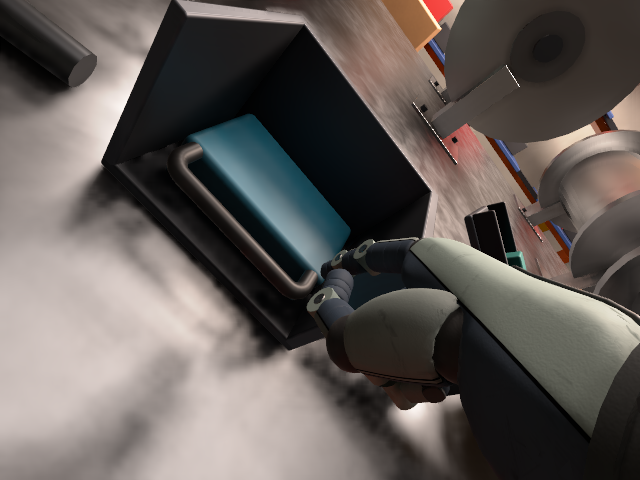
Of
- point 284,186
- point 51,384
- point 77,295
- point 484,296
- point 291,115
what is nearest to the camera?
point 484,296

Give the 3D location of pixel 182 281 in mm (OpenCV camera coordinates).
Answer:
(-98, 30, 223)

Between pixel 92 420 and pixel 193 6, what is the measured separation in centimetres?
21.2

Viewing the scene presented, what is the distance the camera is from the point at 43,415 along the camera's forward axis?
0.147 metres

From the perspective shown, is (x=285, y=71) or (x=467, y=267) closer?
(x=467, y=267)

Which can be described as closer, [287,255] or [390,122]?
[287,255]

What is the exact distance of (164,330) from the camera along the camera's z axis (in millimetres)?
200

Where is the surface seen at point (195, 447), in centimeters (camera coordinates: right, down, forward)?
(-7.3, 12.2, 18.3)

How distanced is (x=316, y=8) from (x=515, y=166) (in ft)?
8.293

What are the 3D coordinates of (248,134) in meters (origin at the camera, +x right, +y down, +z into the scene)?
(-0.061, -0.090, 0.267)

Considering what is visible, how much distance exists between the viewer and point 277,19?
0.219m

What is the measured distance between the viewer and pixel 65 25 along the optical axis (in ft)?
0.827

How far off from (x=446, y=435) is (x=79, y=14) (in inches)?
21.63

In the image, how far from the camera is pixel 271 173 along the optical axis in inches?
10.40

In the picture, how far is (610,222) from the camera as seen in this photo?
1105 mm

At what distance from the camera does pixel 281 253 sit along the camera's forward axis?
24.4 cm

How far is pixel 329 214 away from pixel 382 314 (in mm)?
217

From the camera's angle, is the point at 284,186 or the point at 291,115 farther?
the point at 291,115

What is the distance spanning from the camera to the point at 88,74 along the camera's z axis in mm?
237

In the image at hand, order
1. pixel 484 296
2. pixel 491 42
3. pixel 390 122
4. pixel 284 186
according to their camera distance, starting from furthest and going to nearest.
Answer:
pixel 491 42 > pixel 390 122 > pixel 284 186 > pixel 484 296

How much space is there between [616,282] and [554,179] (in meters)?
0.921

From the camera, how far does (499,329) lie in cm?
6.2

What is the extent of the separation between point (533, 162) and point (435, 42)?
168.8 centimetres
